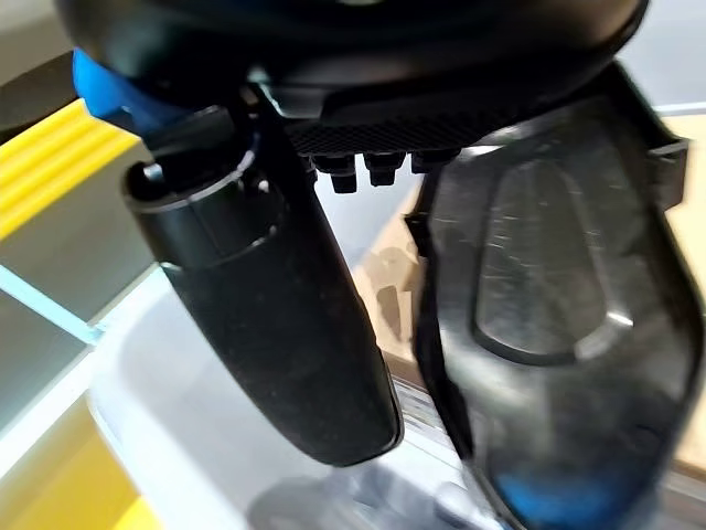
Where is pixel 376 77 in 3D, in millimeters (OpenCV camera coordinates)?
(4, -28, 48)

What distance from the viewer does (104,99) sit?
50 mm

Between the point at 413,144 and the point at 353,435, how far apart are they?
2.63 inches

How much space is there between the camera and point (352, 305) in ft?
0.222

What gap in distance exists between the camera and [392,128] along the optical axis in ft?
0.198

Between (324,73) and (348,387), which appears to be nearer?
(324,73)

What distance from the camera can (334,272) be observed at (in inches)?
2.48

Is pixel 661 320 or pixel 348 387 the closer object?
pixel 348 387

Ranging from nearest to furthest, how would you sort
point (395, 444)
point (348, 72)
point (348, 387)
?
point (348, 72)
point (348, 387)
point (395, 444)

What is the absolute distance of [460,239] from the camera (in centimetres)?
10.9

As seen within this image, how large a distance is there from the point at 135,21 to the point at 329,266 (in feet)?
0.137

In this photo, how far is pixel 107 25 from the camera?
0.039m

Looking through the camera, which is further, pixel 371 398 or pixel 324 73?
pixel 371 398

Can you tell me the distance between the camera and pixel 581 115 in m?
0.104

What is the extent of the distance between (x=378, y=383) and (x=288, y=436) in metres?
0.024

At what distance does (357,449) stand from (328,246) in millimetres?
53

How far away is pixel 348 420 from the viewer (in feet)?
0.247

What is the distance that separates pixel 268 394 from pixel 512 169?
0.099 m

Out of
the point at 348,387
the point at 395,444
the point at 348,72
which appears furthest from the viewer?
the point at 395,444

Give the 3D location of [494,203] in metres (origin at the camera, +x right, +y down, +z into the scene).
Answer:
(0.047, -0.022, 0.108)

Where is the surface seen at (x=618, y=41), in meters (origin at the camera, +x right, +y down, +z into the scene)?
(0.036, -0.031, 0.044)

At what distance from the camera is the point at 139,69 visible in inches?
1.77
